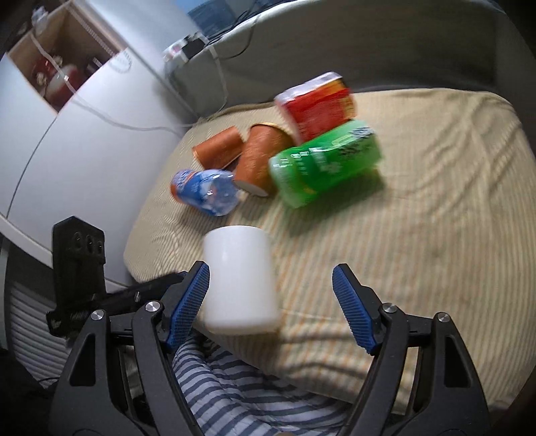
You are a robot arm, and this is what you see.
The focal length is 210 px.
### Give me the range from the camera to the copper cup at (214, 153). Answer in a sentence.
Measured from the camera, the copper cup at (214, 153) is 0.328 meters away.

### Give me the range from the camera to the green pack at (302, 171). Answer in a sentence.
Measured from the camera, the green pack at (302, 171) is 0.198 meters away.

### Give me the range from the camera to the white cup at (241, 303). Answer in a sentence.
Measured from the camera, the white cup at (241, 303) is 0.151 meters away.

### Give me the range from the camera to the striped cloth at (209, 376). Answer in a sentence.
Measured from the camera, the striped cloth at (209, 376) is 0.229 meters away.

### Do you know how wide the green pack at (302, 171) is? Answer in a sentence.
The green pack at (302, 171) measures 0.052 meters across.

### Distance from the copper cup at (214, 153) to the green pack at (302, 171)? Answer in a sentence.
Measured point to point, the green pack at (302, 171) and the copper cup at (214, 153) are 0.188 meters apart.

